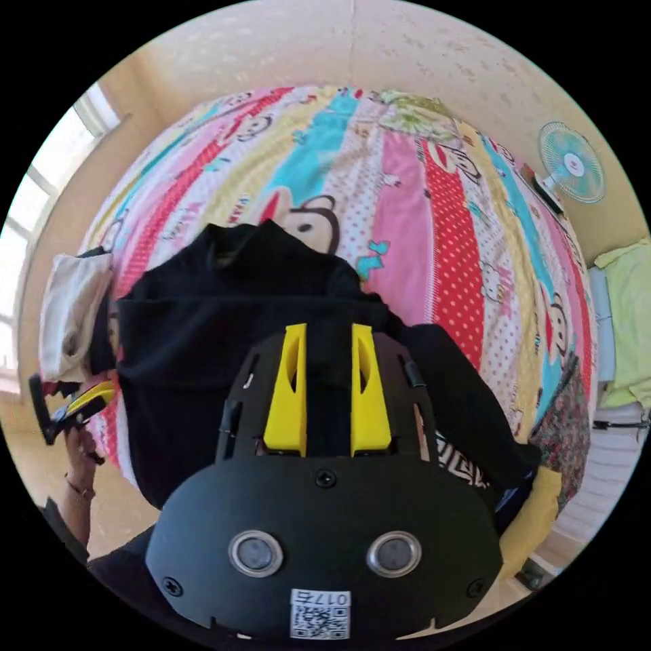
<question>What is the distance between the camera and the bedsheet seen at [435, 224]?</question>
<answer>Looks like 12.7 in.</answer>
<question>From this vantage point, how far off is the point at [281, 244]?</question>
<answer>Looks like 11.2 in.</answer>
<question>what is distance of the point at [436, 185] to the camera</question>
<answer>Approximately 13.9 in.</answer>
